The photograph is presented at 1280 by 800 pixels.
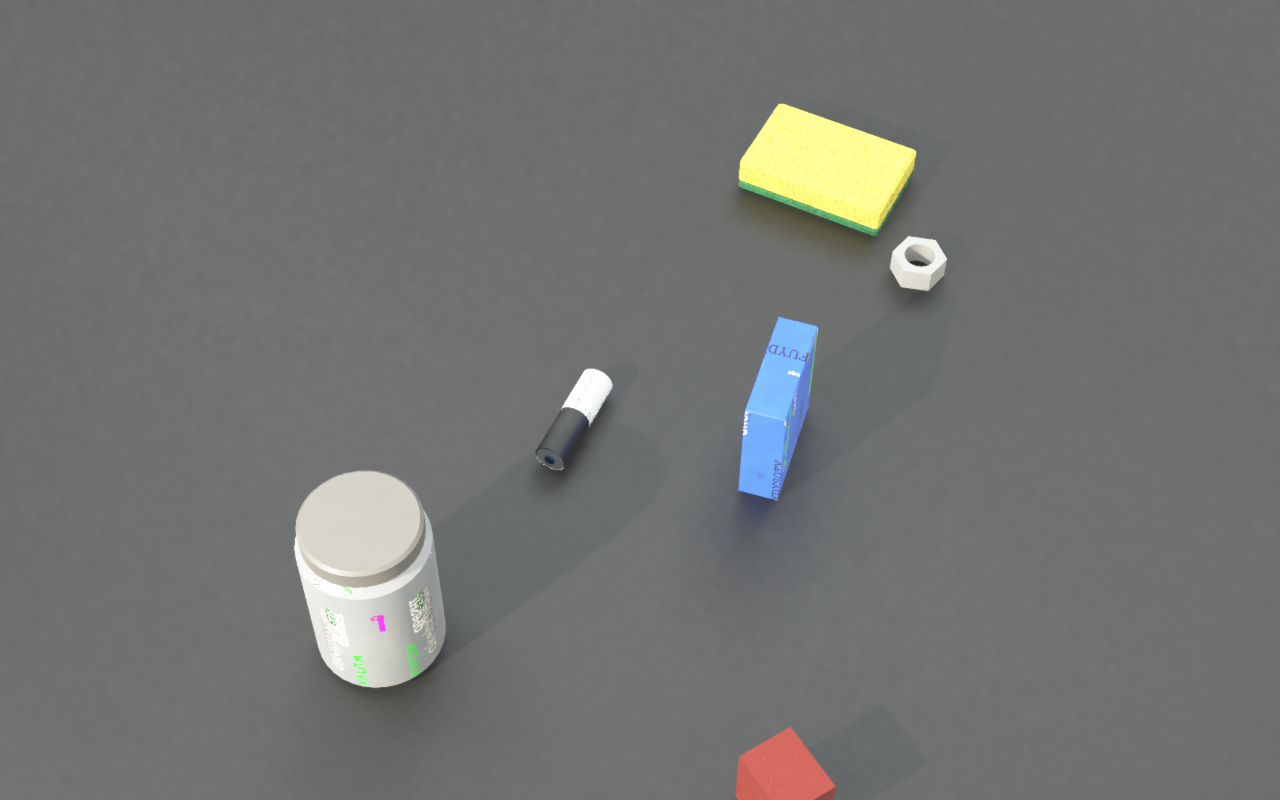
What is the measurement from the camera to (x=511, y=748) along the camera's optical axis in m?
1.068

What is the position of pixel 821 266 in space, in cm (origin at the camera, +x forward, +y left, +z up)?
(129.4, -12.5, 9.2)

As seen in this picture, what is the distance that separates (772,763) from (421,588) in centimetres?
21.3

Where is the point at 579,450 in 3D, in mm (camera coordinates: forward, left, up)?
(1196, 39, -32)

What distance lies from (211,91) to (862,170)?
486 millimetres

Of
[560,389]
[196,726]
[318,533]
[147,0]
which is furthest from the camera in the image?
[147,0]

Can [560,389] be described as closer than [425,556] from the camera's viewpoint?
No

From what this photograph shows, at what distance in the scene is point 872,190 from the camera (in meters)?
1.303

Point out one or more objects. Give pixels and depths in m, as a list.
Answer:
- jar (370, 578): 0.999 m
- sponge (827, 169): 1.315 m

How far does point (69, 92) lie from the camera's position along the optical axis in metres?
1.395

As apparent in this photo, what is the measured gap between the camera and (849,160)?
1.321 metres

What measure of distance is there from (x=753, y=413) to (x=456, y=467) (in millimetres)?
201

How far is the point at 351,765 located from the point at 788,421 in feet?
1.060

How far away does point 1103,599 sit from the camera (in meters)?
1.131

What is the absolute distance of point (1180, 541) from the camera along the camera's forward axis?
1157 mm

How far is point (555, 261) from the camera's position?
1295mm

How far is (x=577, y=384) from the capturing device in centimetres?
120.7

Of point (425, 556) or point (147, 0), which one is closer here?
point (425, 556)
